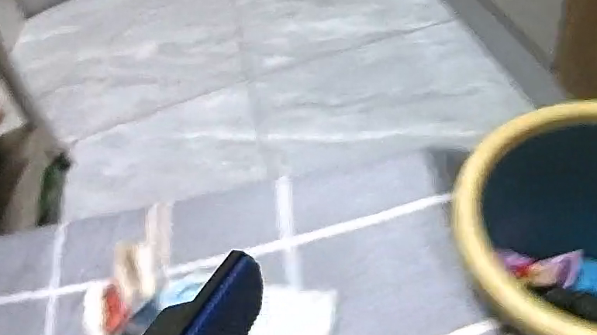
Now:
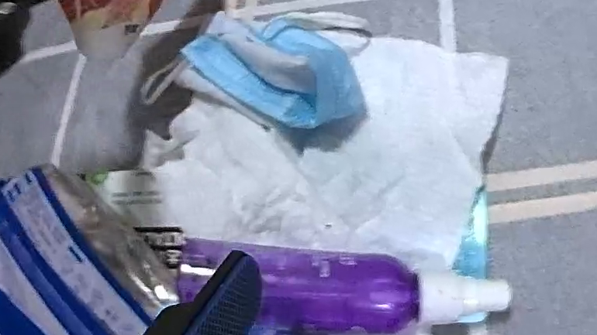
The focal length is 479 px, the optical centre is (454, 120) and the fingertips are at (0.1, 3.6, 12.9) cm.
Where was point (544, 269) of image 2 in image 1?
out of view
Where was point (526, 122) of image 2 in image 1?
[353, 331]
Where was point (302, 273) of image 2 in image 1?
out of view
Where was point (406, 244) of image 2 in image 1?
out of view
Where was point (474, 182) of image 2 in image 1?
out of view
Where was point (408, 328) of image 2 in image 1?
out of view
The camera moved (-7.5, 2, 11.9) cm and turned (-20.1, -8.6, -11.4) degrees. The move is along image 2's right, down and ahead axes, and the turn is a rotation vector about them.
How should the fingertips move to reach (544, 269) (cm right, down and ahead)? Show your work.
In image 1: out of view, so can't triangulate
Depth ~ 20.0 cm
Right of the camera ~ 3.9 cm
Down from the camera ~ 6.6 cm
From the fingertips = (right, down, depth) - fingertips = (3.9, 6.6, 20.0) - (0.1, 3.6, 12.9) = (3.8, 3.0, 7.1) cm
Between the fingers? no
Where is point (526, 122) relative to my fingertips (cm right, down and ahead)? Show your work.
In image 1: (353, 331)
Lens distortion: too large to triangulate
Depth ~ 23.0 cm
Right of the camera = (x - centre x) * depth / focal length = (526 - 454) * 23.0 / 479 = 3.5 cm
Down from the camera = (y - centre y) * depth / focal length = (122 - 120) * 23.0 / 479 = 0.1 cm
From the fingertips = (right, down, depth) - fingertips = (3.5, 0.1, 23.0) - (0.1, 3.6, 12.9) = (3.4, -3.5, 10.1) cm
Between the fingers? no
